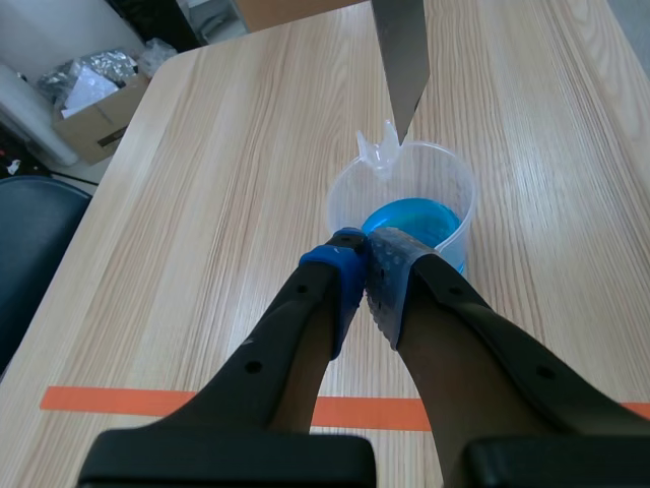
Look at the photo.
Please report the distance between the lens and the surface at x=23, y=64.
186.1 centimeters
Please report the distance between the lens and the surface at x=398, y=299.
9.4 centimeters
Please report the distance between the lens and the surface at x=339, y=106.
44.9 centimeters
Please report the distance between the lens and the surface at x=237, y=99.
52.1 centimeters
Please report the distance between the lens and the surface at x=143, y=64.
179.4 centimeters
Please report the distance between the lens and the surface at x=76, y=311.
39.8 centimeters
